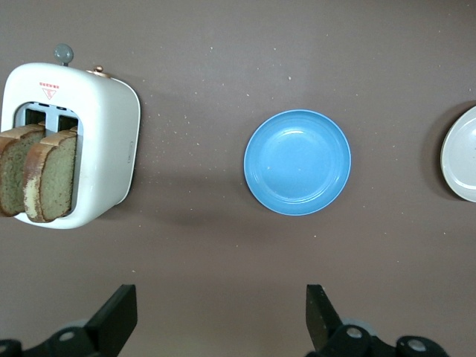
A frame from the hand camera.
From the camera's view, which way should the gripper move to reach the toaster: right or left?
Left.
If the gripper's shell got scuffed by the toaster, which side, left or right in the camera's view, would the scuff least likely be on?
Right.
